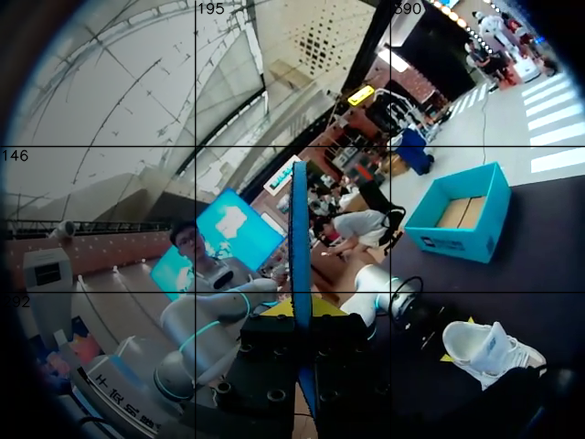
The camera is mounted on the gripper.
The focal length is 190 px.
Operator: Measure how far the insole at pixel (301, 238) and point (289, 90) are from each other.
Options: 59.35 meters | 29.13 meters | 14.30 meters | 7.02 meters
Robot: 7.02 meters
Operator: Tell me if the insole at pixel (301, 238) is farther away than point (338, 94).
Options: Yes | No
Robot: No
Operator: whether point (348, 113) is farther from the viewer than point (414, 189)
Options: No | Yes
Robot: Yes
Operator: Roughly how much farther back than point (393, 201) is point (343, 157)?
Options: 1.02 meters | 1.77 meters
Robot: 1.77 meters
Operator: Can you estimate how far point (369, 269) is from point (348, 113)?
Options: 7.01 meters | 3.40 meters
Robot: 7.01 meters
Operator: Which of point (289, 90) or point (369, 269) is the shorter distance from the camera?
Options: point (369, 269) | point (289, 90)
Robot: point (369, 269)
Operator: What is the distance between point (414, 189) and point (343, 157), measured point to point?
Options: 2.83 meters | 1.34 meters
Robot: 2.83 meters
